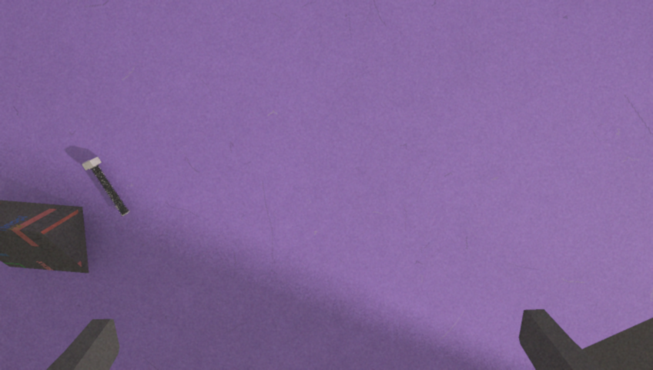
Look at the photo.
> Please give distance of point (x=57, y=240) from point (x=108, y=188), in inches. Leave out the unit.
1.3
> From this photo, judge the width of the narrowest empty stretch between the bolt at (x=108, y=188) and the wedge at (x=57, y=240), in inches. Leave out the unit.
0.7
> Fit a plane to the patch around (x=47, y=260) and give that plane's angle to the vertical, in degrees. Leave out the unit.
50
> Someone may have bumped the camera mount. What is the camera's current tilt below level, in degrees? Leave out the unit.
73
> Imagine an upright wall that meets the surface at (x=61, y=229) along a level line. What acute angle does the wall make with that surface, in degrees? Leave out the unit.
0
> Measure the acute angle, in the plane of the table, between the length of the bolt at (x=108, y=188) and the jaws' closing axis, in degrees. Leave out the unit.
64
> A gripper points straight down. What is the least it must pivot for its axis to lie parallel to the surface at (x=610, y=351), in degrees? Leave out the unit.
0
